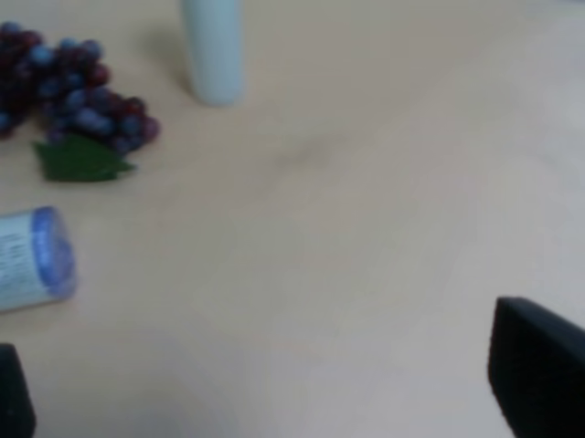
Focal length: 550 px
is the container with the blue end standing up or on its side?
It's lying on its side.
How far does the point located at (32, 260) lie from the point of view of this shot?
Looks like 273 mm.
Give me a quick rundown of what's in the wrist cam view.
A pale tan surface fills most of the view and is largely empty. On the left there's a bunch of dark grapes with a green leaf, a pale blue-white cylindrical object near the top, and a white container with a blue end and printing on its side. Dark gripper parts show at the lower left and right edges.
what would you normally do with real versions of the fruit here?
Eat them or make juice or wine.
